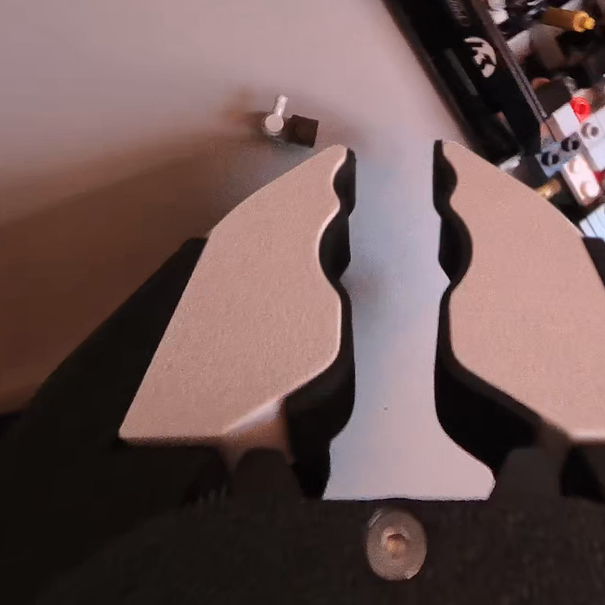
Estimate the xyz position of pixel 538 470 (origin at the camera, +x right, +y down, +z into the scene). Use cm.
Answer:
(2.7, 1.9, 6.1)

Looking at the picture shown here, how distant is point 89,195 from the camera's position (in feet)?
0.513

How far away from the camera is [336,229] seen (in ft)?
0.326

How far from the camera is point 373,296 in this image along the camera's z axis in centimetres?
17.0

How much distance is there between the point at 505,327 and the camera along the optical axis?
76mm

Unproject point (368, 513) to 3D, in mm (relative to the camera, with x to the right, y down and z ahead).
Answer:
(8, 20, 58)

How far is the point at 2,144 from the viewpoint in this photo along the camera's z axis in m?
0.151

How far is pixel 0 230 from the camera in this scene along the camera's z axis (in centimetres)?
15.7

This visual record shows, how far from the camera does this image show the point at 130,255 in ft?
0.529

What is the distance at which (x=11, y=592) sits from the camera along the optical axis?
6.3cm

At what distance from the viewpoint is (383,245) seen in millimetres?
166
